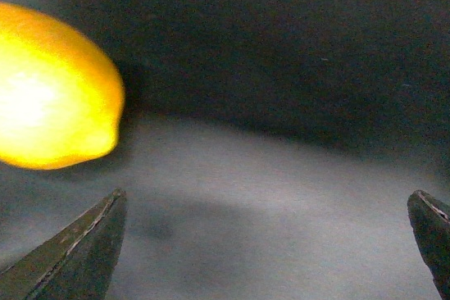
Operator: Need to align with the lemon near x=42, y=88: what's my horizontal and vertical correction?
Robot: 0.087 m to the left; 0.018 m up
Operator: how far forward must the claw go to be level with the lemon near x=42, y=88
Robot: ~0.046 m
